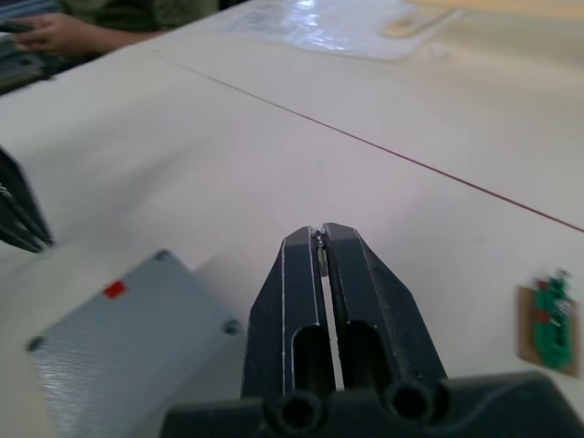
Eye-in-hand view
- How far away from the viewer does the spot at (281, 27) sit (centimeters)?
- 57.5 centimeters.
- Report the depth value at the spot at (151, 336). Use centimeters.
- 14.0 centimeters.
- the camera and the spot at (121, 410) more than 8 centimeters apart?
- Yes.
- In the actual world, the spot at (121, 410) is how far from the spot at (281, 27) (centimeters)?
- 58.9 centimeters.
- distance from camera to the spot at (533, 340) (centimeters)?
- 17.8 centimeters.
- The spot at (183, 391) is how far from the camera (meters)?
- 0.124 meters.
